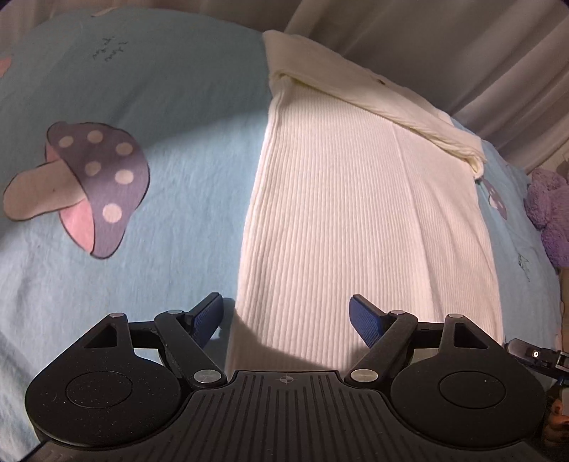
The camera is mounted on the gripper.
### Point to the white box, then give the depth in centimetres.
I don't see any white box in this image.

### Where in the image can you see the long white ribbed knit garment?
column 356, row 199

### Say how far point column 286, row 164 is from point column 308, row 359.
15.4 cm.

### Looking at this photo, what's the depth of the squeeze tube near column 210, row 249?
This image doesn't seem to have a squeeze tube in it.

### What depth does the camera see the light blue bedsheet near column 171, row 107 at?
21.3 cm.

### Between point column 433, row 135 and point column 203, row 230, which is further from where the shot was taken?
Point column 433, row 135.

